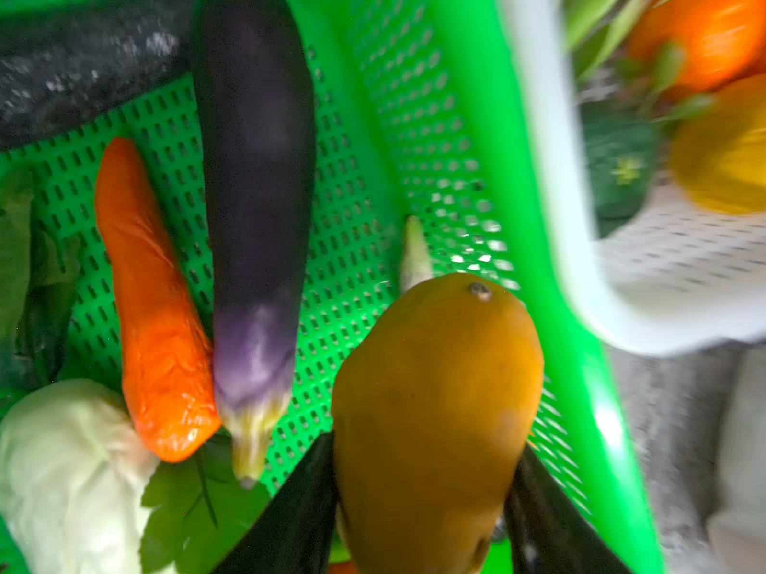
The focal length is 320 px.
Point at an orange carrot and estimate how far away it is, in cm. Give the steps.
Position in the image: (163, 338)
Edges: (132, 142), (181, 460)
Size in the image = sqrt((181 - 132)**2 + (460 - 142)**2) = 322 px
Actual size ~ 14.0 cm
Distance = focal length * actual size / size in the image = 320 * 14.0 / 322 = 13.9 cm
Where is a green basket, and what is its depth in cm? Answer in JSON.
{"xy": [422, 126], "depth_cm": 13.4}
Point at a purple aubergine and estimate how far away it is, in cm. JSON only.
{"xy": [253, 80], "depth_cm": 13.1}
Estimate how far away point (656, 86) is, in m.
0.178
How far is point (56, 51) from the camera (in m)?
0.128
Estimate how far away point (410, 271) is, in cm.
16.7
